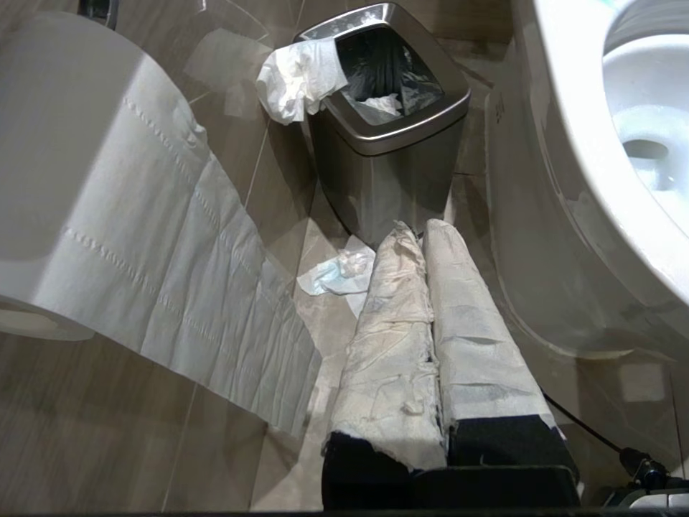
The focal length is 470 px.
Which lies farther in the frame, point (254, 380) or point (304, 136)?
point (304, 136)

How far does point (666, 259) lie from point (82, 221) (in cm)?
37.5

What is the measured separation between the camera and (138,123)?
0.181 metres

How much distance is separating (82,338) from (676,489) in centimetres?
52.5

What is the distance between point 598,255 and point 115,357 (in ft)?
1.304

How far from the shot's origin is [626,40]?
505mm

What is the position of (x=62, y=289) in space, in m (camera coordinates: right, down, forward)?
(-0.087, 0.010, 0.149)

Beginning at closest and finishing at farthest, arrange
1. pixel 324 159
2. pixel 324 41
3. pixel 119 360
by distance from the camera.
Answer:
1. pixel 119 360
2. pixel 324 41
3. pixel 324 159

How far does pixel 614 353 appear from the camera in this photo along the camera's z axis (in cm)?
71.0

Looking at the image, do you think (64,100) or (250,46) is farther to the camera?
(250,46)

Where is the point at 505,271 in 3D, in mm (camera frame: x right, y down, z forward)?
(275, 23, 779)

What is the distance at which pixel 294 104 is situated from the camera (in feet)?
1.936

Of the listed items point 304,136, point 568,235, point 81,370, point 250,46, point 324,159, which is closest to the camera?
point 81,370

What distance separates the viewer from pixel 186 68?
1.309 feet

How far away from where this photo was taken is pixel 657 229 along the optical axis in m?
0.347

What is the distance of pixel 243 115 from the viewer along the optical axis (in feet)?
1.743

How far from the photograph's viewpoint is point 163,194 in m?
0.199

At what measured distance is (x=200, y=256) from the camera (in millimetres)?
238

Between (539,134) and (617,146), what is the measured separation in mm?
103

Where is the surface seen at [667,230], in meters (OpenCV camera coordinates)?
(0.252, -0.022, 0.346)

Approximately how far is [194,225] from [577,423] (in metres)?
0.696

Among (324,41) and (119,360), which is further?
(324,41)

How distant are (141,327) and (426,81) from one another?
562 mm
